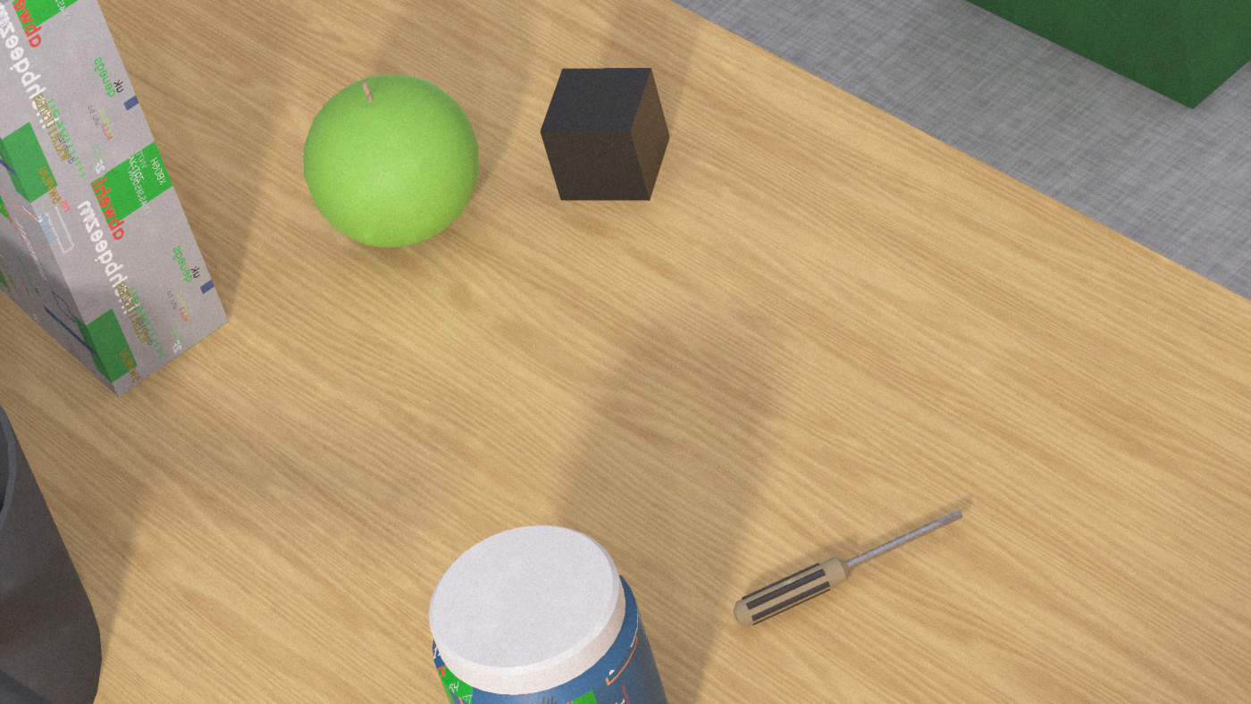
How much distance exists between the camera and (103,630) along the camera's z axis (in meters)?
1.406

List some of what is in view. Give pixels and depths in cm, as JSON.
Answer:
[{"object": "screwdriver", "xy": [818, 578], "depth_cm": 133.0}]

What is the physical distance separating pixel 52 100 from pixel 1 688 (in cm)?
29.1

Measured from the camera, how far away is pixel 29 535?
4.332 ft

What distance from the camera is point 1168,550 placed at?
51.80 inches

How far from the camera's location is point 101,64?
1.410 meters

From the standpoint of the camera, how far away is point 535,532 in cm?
125.4

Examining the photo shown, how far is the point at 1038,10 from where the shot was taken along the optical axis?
253.2cm

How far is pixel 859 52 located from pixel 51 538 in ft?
4.394

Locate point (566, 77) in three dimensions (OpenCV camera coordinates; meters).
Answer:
(-0.026, -0.124, 1.529)

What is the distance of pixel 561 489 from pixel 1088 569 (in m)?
0.227

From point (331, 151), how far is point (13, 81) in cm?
16.3

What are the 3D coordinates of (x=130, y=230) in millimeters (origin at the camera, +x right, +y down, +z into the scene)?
(-214, -52, 1462)

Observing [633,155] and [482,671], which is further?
[633,155]

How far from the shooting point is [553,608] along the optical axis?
122.6 cm

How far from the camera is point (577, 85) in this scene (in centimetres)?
152.3

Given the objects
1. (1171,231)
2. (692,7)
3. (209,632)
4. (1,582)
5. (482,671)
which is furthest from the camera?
(692,7)

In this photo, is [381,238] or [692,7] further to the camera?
[692,7]
